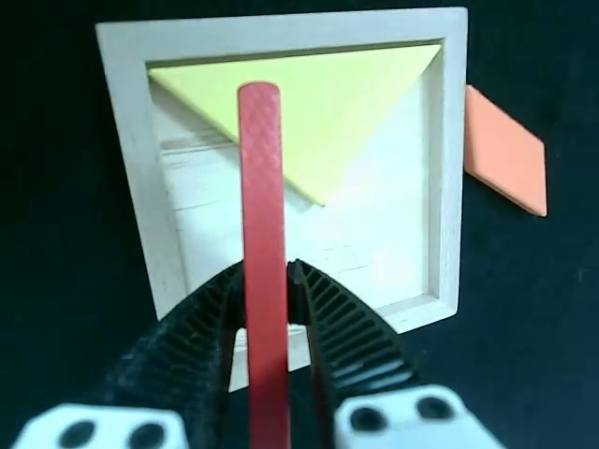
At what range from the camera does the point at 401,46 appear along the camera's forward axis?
0.154m

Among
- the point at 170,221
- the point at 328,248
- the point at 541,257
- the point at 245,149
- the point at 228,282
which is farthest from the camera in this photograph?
the point at 541,257

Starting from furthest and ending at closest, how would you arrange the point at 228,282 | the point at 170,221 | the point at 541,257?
the point at 541,257 > the point at 170,221 > the point at 228,282

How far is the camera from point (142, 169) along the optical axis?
13.0 centimetres

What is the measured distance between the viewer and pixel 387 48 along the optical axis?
0.152 metres

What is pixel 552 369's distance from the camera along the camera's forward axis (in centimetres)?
25.2

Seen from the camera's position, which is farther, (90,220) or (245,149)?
(90,220)

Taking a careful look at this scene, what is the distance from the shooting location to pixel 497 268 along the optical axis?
210mm

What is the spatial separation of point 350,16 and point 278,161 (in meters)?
0.076

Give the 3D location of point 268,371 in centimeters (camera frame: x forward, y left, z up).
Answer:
(10.0, 0.6, -3.6)

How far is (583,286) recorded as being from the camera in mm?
243

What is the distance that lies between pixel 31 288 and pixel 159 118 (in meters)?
0.065

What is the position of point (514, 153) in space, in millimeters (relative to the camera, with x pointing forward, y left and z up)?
(189, -97, 29)

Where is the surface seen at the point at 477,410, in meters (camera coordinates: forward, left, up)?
(0.233, -0.100, -0.105)

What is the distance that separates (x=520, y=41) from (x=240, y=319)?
16.4 centimetres

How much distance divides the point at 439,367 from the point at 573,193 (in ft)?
0.368

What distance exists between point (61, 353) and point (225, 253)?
0.201ft

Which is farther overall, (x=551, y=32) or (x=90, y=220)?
(x=551, y=32)

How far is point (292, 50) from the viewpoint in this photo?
139 millimetres

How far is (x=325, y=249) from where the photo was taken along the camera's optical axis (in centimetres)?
16.5

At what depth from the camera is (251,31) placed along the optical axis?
0.436 feet

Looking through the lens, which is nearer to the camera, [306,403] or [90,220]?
[90,220]

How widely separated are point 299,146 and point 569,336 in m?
0.213
